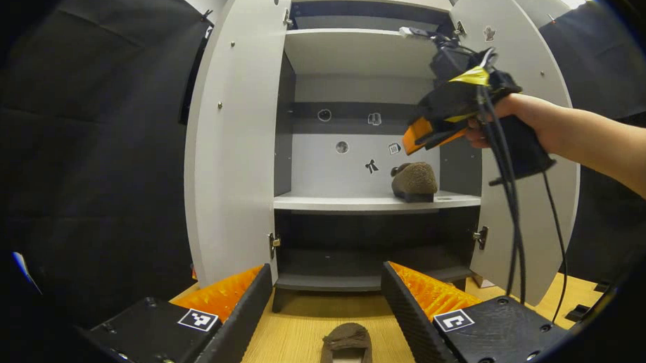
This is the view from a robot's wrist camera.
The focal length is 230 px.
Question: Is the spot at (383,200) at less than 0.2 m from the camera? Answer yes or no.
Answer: no

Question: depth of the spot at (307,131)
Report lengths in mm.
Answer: 745 mm

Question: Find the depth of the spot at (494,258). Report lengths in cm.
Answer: 34.9 cm

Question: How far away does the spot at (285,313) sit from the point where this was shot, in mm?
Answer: 463 mm

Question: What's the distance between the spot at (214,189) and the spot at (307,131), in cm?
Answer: 55.1 cm

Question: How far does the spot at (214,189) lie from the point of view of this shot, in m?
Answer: 0.237 m

